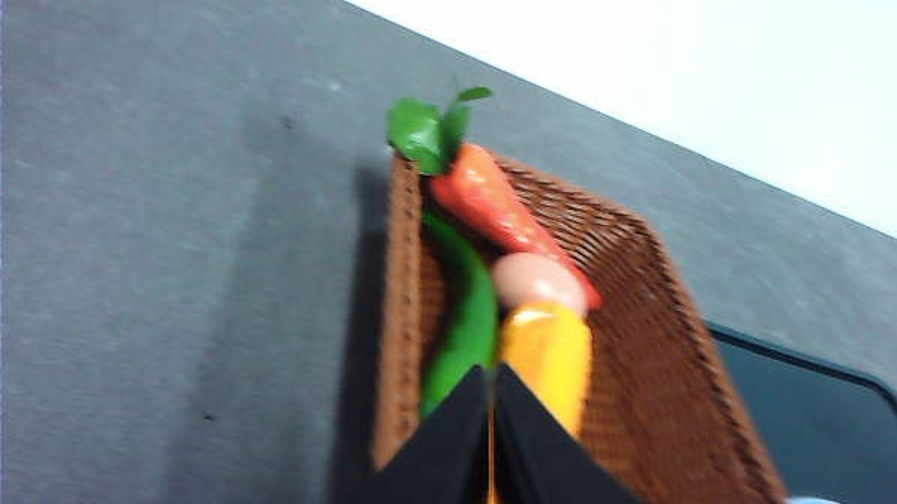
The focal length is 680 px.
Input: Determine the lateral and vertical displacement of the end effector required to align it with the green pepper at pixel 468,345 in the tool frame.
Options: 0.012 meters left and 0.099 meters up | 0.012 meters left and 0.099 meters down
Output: 0.012 meters left and 0.099 meters down
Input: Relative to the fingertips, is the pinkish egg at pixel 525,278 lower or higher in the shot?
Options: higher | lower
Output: higher
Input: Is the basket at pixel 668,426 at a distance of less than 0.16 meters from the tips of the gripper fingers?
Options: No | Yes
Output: No
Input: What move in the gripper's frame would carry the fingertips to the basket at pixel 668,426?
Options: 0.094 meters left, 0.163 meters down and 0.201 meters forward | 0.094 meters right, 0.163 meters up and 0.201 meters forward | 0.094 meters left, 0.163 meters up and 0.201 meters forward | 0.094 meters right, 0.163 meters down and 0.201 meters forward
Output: 0.094 meters right, 0.163 meters down and 0.201 meters forward
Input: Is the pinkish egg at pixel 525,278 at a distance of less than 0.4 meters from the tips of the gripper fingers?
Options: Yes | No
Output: Yes
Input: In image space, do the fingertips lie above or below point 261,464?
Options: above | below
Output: above
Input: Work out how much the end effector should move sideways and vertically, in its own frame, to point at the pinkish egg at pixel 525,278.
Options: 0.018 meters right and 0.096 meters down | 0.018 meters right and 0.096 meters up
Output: 0.018 meters right and 0.096 meters down
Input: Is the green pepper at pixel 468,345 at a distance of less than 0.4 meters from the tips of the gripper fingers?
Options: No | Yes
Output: Yes
